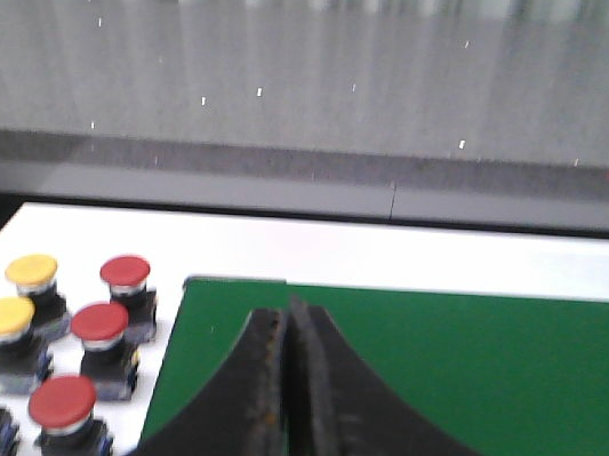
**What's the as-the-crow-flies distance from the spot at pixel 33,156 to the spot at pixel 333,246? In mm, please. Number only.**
335

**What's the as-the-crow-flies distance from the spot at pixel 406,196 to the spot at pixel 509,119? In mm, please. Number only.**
161

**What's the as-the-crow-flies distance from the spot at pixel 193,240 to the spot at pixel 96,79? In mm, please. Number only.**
274

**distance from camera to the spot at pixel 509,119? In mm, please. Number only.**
651

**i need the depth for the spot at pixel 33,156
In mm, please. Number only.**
593

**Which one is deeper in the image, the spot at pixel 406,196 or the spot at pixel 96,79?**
spot at pixel 96,79

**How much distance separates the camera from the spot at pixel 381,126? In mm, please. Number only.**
619

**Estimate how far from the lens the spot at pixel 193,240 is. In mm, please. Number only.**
583

